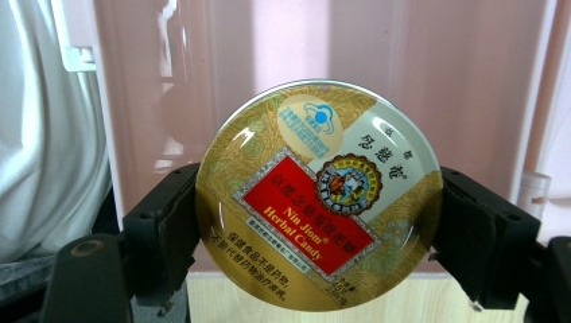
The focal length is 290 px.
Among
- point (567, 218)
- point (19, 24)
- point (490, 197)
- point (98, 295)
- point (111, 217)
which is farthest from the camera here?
point (111, 217)

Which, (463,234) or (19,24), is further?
(19,24)

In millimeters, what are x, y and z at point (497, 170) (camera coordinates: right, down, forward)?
(176, 7, 239)

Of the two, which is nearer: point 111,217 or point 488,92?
point 488,92

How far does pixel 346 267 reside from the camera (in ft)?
0.25

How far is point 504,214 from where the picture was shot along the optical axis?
0.06 metres

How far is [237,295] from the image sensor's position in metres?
0.28

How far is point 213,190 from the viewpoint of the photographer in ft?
0.24

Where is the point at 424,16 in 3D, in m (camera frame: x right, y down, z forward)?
(0.102, -0.106, 0.211)

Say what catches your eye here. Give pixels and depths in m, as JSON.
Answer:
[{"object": "candy tin", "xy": [318, 195], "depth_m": 0.070}]

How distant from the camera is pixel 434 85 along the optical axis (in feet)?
0.73

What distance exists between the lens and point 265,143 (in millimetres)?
68

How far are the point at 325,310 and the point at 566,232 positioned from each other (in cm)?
29.2

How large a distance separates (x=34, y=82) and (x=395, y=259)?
265 mm

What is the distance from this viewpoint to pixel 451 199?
0.244 ft

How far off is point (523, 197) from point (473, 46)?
134 millimetres

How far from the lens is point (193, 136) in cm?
23.6

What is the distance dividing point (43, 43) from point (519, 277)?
0.984 feet
